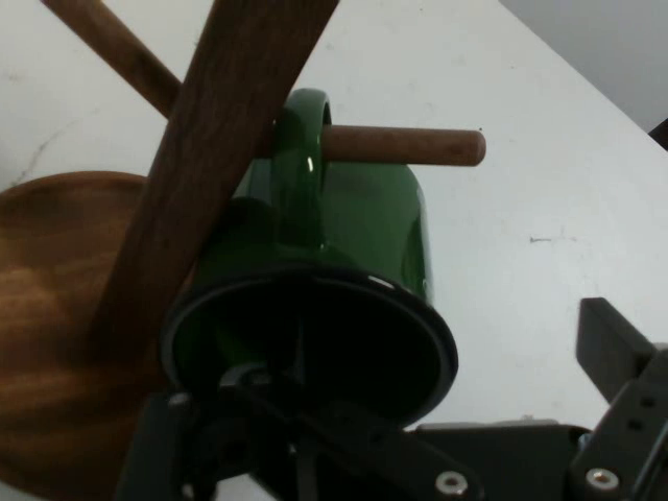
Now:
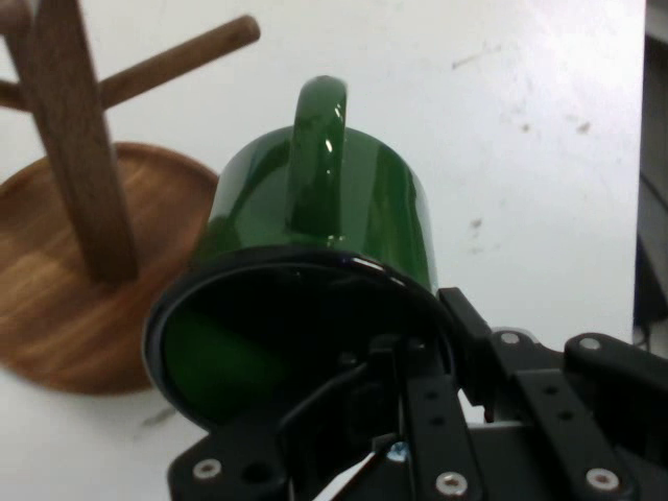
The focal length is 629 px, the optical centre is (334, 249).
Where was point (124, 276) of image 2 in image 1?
[135, 341]
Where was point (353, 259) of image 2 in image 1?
moved
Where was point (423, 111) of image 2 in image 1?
[493, 275]
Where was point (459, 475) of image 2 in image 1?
on the gripper
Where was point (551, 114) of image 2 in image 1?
hidden
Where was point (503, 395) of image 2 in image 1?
on the gripper
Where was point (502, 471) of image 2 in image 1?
on the gripper
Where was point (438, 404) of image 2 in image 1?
on the gripper
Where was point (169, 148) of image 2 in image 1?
hidden
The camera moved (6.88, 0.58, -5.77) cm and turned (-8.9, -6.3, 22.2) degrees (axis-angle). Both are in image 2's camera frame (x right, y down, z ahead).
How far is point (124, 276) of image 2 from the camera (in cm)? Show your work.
In image 1: (135, 341)
Lens distortion: small
Corrected for the turn = (135, 341) rotated by (8.9, 6.3, -22.2) degrees = (239, 296)
Shift in x = 239 - 124 = 115 px
Pixels from centre = 239 - 334 = -95 px
Depth = (focal length * move right - pixels from centre * move ahead) / shift = (629 * 6.88 - (-95) * (-5.77)) / 115 = (4327.52 - 548.15) / 115 = 3779.37 / 115 = 32.9 cm
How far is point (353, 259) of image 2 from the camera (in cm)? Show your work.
In image 1: it moved, so can't triangulate
Estimated depth ~ 14.9 cm
